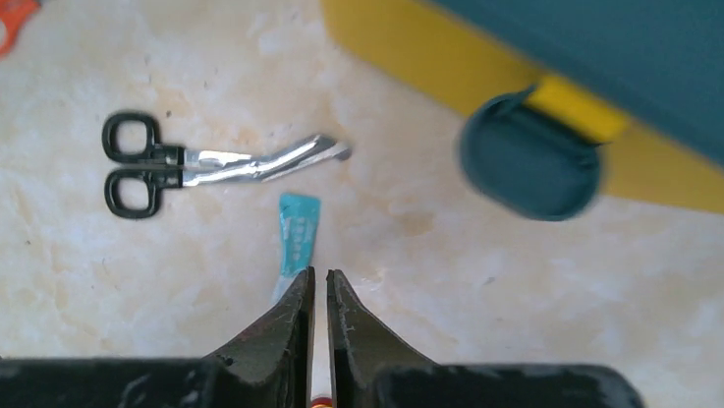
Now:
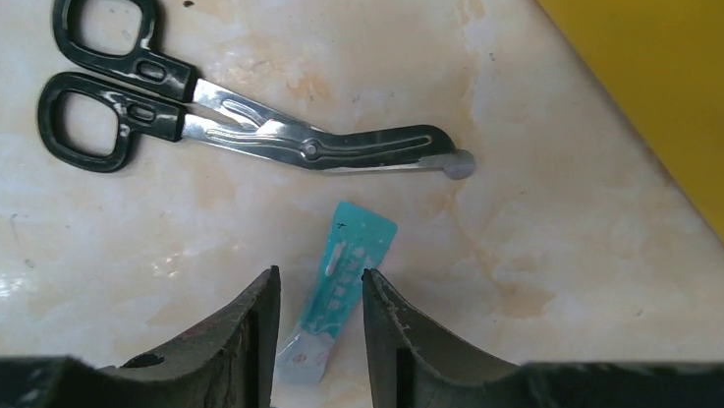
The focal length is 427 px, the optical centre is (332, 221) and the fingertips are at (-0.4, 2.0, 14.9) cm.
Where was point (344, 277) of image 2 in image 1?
[297, 238]
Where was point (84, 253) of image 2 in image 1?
[147, 271]
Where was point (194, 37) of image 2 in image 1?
[176, 130]
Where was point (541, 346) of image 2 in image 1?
[442, 250]
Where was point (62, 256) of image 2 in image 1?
[134, 276]
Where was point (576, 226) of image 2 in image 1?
[428, 166]
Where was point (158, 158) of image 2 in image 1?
[173, 201]
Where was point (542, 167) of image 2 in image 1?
[393, 138]
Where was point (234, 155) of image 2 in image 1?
[214, 187]
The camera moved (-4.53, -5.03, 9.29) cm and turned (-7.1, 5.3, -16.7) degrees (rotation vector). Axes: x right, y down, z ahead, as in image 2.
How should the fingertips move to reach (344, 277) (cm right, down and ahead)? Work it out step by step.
In image 1: (297, 238)
Lens distortion: small
Without the rotation = (297, 238) rotated by (7.1, -5.3, 16.7) degrees = (261, 169)
Parallax in y = 169 - 277 = -108 px
Pixels from centre = 169 - 221 = -52 px
Depth = (focal length * move down - pixels from centre * move ahead) / parallax = (427 * (-5.03) - (-52) * 9.29) / (-108) = (-2147.81 - (-483.08)) / (-108) = -1664.73 / (-108) = 15.4 cm
Right of the camera = (x - centre x) * depth / focal length = (344 - 332) * 15.4 / 427 = 0.4 cm
Down from the camera = (y - centre y) * depth / focal length = (277 - 221) * 15.4 / 427 = 2.0 cm
Offset = (right, down, depth) - fingertips = (0.4, 2.0, 15.4) - (-0.4, 2.0, 14.9) = (0.8, 0.0, 0.5) cm
Would the fingertips close on that exact spot? yes
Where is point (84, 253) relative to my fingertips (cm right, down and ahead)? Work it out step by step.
In image 1: (147, 271)
Lens distortion: small
Without the rotation = (147, 271) rotated by (7.1, -5.3, 16.7) degrees = (99, 156)
Parallax in y = 156 - 253 = -97 px
Pixels from centre = 156 - 221 = -65 px
Depth = (focal length * move down - pixels from centre * move ahead) / parallax = (427 * (-5.03) - (-65) * 9.29) / (-97) = (-2147.81 - (-603.85)) / (-97) = -1543.96 / (-97) = 15.9 cm
Right of the camera = (x - centre x) * depth / focal length = (84 - 332) * 15.9 / 427 = -9.2 cm
Down from the camera = (y - centre y) * depth / focal length = (253 - 221) * 15.9 / 427 = 1.2 cm
Offset = (right, down, depth) - fingertips = (-9.2, 1.2, 15.9) - (-0.4, 2.0, 14.9) = (-8.8, -0.8, 1.0) cm
Would the fingertips close on that exact spot? no
